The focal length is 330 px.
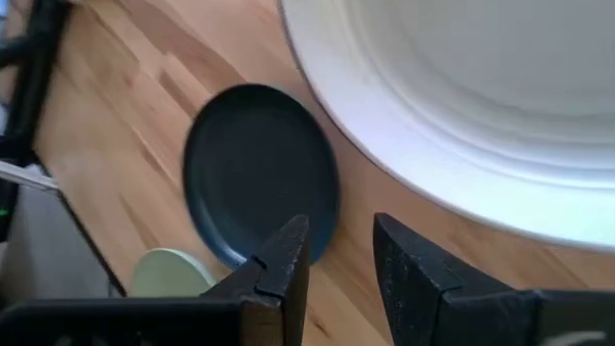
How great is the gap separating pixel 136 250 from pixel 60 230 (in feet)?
7.74

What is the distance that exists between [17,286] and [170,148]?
11.402 feet

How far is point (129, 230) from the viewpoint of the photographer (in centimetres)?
50.5

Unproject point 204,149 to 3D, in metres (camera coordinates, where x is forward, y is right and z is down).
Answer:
(0.377, -0.117, -0.027)

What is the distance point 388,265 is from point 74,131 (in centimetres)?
61.9

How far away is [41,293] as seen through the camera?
2616 mm

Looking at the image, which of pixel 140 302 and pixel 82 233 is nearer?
pixel 140 302

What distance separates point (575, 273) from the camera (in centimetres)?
23.6

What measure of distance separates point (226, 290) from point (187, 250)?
419 millimetres

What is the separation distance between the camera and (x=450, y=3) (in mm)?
248

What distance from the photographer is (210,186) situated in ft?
1.27

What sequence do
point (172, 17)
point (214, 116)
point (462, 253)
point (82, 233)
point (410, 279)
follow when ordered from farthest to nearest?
point (82, 233)
point (172, 17)
point (214, 116)
point (462, 253)
point (410, 279)

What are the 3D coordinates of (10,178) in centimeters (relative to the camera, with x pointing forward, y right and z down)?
(57.6, -51.8, 0.9)

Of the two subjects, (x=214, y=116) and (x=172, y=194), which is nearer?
(x=214, y=116)

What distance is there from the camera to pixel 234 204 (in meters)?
0.38

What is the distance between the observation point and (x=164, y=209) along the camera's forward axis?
0.46 metres

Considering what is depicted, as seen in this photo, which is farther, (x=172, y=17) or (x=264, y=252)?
(x=172, y=17)

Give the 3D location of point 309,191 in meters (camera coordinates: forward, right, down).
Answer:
(0.329, 0.002, 0.018)

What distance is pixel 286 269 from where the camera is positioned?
0.223ft

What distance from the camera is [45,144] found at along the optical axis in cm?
60.2

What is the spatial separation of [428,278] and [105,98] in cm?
55.3

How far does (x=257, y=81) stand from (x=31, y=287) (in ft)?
11.07

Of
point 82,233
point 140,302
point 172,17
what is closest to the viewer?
point 140,302
